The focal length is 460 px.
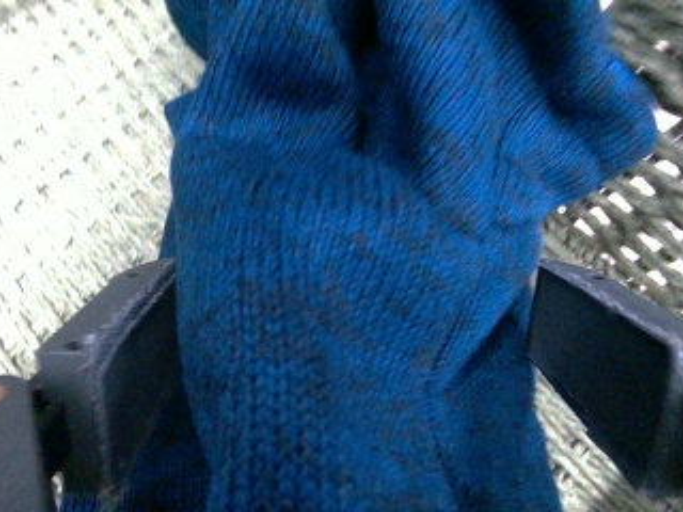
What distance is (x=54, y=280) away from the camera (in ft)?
0.537

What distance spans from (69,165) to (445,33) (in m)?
0.165

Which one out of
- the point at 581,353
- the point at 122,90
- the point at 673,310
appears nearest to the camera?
the point at 581,353

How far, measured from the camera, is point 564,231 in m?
0.177

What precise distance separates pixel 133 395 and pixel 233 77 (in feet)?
0.176

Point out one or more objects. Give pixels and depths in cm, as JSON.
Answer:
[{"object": "blue knit cloth", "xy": [376, 265], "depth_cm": 7.0}]

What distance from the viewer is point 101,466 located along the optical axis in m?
0.064

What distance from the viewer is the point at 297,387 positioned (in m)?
0.062

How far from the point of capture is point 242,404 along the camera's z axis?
0.199 ft

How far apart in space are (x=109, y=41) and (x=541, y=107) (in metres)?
0.193

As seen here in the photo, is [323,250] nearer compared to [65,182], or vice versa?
[323,250]

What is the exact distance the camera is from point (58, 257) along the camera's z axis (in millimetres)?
166

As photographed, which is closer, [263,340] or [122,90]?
[263,340]

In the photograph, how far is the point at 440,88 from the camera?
0.236 ft

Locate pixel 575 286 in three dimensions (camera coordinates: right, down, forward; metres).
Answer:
(0.041, 0.005, 0.084)

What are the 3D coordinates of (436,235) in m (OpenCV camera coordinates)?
(0.015, -0.003, 0.074)

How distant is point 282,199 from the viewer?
0.069m
